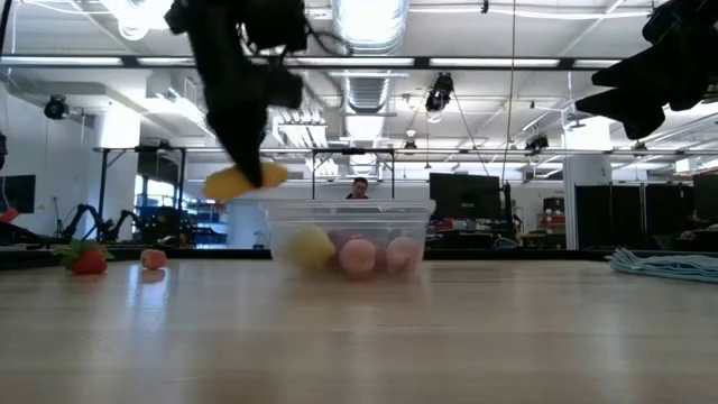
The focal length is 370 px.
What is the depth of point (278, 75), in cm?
42.0
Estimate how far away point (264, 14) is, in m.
0.409
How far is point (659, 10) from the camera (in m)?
0.390
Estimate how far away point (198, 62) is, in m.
0.397
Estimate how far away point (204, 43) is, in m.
0.399
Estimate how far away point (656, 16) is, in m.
0.395
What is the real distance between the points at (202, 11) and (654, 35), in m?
0.501
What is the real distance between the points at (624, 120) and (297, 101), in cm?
38.2
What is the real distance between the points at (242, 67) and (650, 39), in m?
0.465
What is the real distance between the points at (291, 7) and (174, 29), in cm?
13.9
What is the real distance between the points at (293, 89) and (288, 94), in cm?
0.9
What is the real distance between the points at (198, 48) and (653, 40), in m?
0.511
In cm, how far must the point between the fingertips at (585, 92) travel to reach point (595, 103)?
3.0
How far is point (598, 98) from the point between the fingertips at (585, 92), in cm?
3.4
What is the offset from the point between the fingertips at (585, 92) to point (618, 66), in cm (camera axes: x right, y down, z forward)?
1.2, -1.5, -3.4
